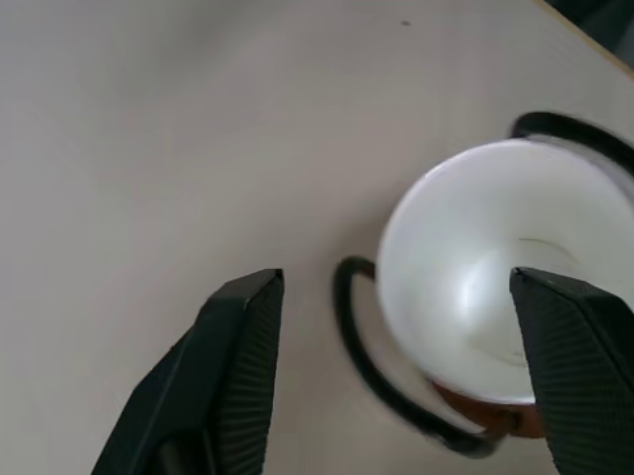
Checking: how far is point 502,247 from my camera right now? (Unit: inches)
7.8 in
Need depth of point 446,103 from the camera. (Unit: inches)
11.0 in
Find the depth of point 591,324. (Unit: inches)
2.8 in
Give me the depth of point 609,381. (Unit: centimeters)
6.4 cm
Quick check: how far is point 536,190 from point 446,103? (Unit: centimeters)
12.1 cm
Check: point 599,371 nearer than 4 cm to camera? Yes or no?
No
